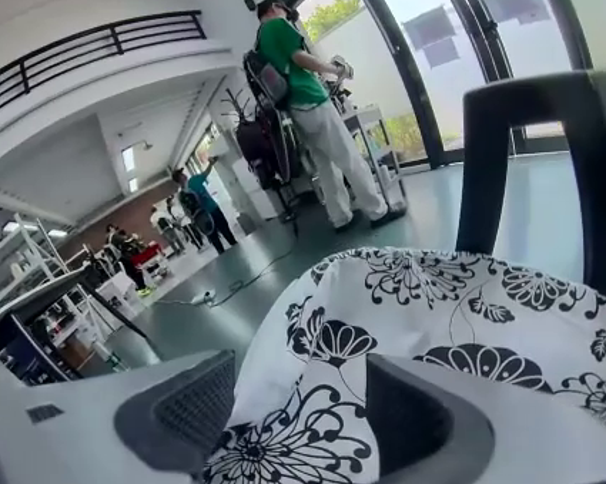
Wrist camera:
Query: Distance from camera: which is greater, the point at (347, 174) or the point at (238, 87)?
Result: point at (238, 87)
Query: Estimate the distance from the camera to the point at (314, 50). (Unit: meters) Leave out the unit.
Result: 2.09
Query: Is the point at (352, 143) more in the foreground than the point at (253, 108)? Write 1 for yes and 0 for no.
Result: 1
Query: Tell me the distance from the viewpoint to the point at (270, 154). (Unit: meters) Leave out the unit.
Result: 2.31
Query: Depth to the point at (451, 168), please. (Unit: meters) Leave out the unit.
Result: 1.82
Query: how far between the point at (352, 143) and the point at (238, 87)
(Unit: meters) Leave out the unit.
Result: 2.56
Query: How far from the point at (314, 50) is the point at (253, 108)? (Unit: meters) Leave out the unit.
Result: 1.14
